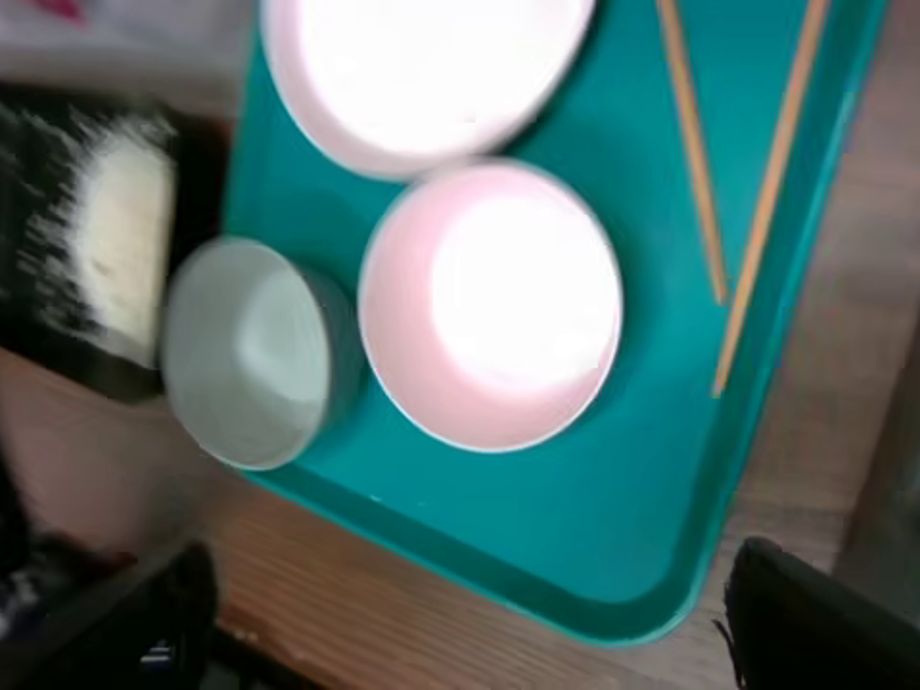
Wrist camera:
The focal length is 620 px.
Should the robot move its gripper left or right to line up with the teal tray near (x=572, y=526)? Return JSON. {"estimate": "right"}
With the teal tray near (x=572, y=526) as the fixed target, is the bowl near (x=489, y=299) moved down or up in the image? Return JSON. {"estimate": "down"}
